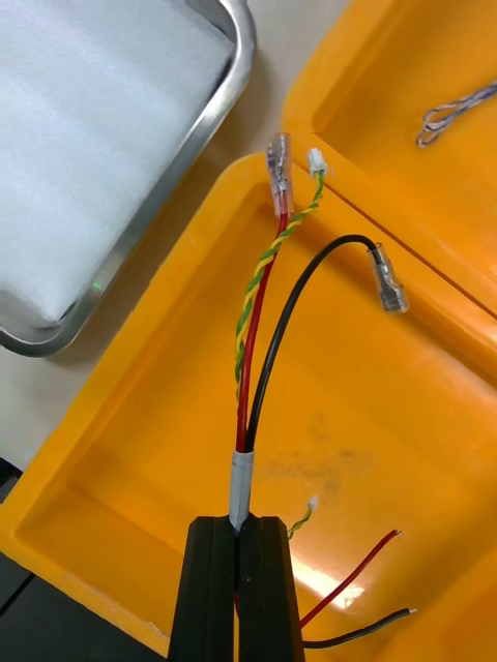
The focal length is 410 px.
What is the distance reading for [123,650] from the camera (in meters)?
0.371

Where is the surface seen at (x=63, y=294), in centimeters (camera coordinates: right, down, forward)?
(-12.4, -2.6, 28.8)

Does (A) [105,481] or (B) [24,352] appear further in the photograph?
(A) [105,481]

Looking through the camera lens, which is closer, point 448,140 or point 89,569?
point 448,140

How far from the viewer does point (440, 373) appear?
0.941 ft

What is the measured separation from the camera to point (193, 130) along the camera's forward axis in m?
0.236

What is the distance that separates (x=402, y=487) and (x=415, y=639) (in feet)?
0.442

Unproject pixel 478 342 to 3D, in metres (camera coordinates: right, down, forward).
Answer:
(0.128, 0.007, 0.218)

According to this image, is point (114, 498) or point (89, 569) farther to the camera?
point (114, 498)

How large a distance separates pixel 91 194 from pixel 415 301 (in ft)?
0.702

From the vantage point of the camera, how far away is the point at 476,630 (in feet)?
0.970

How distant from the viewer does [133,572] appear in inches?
11.78

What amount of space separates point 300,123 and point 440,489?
0.905 ft

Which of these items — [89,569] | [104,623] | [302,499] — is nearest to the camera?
[89,569]

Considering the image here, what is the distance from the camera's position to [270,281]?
281 millimetres

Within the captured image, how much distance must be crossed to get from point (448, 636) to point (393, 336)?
0.782ft

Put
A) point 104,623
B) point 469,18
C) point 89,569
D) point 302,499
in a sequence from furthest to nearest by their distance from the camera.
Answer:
1. point 104,623
2. point 302,499
3. point 89,569
4. point 469,18

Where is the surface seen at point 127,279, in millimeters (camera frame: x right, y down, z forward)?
(-79, -36, 289)

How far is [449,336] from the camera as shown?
0.265 m

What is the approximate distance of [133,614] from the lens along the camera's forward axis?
275 millimetres

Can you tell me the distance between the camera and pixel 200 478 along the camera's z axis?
318mm

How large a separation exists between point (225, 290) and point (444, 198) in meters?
0.154

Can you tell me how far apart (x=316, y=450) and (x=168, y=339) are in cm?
13.8
